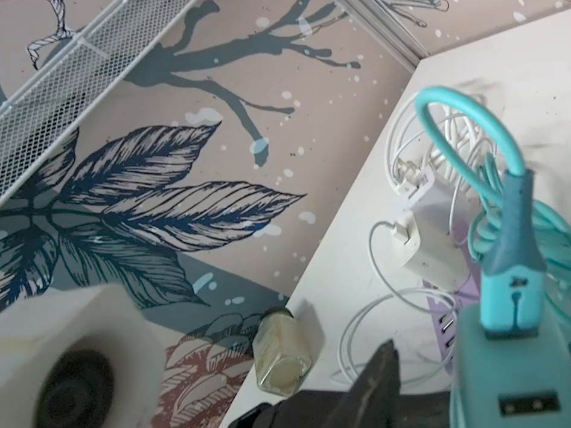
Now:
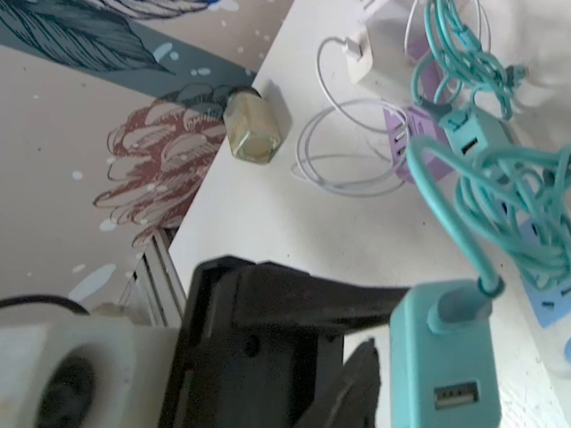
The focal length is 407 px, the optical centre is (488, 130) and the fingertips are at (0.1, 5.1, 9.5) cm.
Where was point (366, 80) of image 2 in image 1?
[413, 262]
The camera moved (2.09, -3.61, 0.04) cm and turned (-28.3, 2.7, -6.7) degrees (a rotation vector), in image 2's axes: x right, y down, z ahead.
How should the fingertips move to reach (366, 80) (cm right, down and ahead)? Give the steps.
Match in image 1: (413, 262)
Lens distortion: small, but non-square pixels can throw off triangulation
Estimated depth: about 31.3 cm
Right of the camera: about -9.5 cm
Down from the camera: about -3.6 cm
From the fingertips = (right, down, depth) - fingertips = (-9.5, -3.6, 31.3) - (0.1, 5.1, 9.5) = (-9.6, -8.7, 21.8) cm
Would the fingertips close on that exact spot? no
